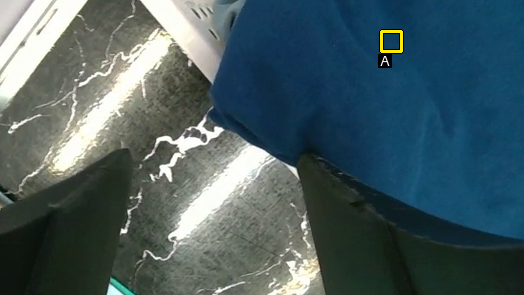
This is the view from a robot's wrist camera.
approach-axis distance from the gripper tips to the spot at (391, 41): 1.5 inches
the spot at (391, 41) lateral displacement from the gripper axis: Right by 2.8 inches
